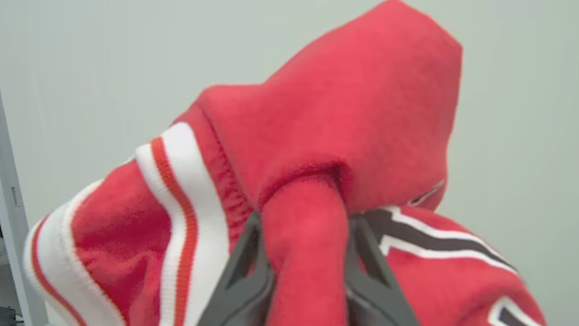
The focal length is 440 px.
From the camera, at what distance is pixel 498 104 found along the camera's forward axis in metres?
0.530

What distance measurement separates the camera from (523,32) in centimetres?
50.7

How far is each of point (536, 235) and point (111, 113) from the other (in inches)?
24.47

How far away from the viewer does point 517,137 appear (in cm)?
53.2

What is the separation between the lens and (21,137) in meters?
0.706

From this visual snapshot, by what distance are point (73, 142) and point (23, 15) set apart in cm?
19.4

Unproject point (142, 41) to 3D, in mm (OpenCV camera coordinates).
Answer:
(-203, -167, 625)

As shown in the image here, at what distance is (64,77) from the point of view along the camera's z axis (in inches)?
26.20

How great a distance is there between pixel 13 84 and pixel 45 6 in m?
0.133

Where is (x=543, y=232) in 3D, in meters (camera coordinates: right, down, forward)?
(0.334, 0.091, 0.546)

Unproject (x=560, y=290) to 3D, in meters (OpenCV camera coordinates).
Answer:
(0.367, 0.173, 0.555)

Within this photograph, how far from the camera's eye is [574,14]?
489 millimetres

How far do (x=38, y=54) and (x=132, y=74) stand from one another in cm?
15.3

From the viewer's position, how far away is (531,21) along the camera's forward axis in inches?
19.77

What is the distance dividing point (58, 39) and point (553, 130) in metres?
0.686

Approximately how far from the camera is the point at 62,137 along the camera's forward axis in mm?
690

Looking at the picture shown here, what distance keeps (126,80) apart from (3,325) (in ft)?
2.900

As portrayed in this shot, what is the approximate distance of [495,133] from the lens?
0.538m
